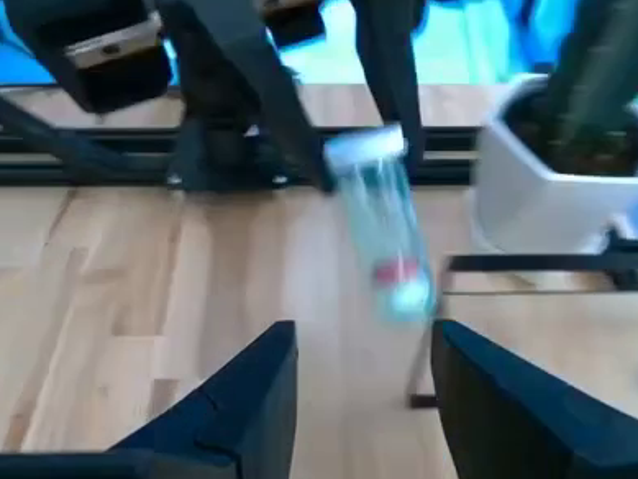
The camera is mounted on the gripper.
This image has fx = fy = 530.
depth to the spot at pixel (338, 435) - 0.397 m
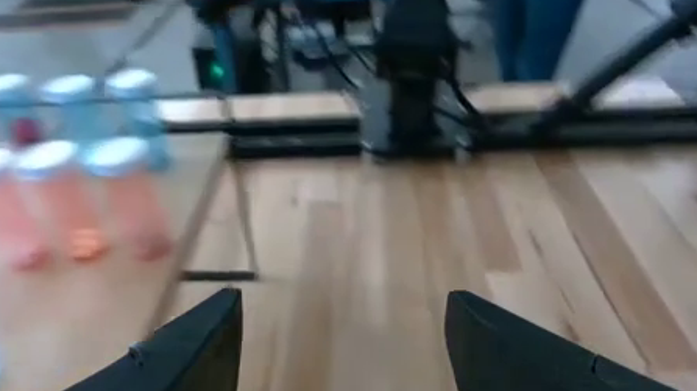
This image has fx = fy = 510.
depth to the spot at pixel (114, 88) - 0.304 m
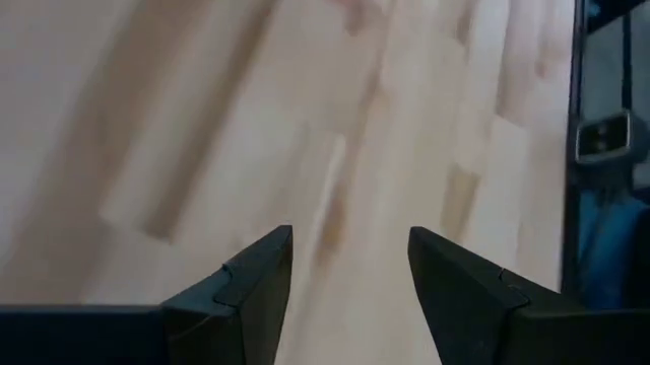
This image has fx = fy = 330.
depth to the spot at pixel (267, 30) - 0.253 m
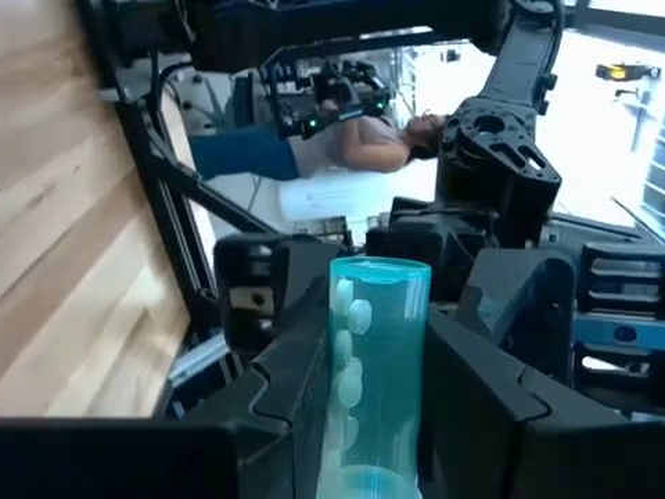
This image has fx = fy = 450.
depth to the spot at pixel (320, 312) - 0.102 m
